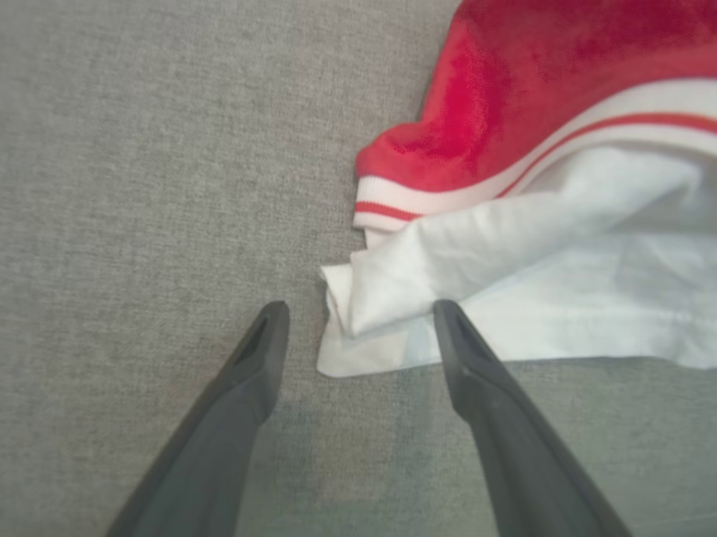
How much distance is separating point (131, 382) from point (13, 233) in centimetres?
5.3

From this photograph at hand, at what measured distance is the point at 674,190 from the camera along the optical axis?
7.8 cm

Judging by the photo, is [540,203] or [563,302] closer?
[540,203]

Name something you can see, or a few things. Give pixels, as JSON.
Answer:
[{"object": "white hem", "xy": [370, 321]}]

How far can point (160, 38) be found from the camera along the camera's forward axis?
0.122 m

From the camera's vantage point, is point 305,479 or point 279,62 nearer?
point 305,479

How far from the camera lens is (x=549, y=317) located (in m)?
0.117

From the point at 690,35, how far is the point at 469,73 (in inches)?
2.35

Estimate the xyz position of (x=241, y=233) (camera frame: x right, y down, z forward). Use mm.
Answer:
(-36, -11, 113)

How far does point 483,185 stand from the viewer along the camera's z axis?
0.375ft

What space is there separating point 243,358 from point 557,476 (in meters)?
0.066

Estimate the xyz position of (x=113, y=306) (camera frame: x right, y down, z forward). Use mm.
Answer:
(-70, 11, 104)

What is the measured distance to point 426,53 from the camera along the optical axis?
146mm

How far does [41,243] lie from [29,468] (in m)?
0.062

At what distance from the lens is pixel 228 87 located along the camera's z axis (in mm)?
122

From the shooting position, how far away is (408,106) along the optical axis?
0.137 metres

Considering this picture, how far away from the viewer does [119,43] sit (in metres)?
0.118

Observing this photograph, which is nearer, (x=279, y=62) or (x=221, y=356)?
(x=221, y=356)
